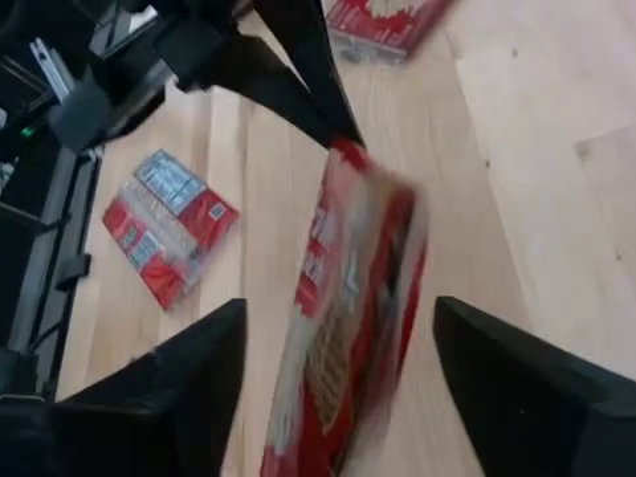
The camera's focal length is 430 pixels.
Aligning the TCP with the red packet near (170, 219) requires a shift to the left.
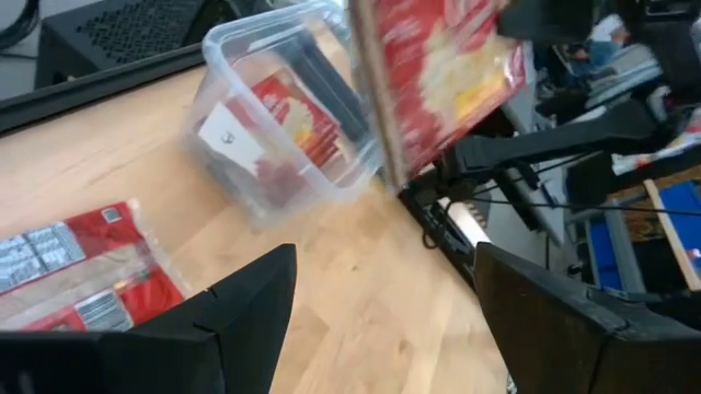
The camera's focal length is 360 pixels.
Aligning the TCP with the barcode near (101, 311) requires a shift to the left.
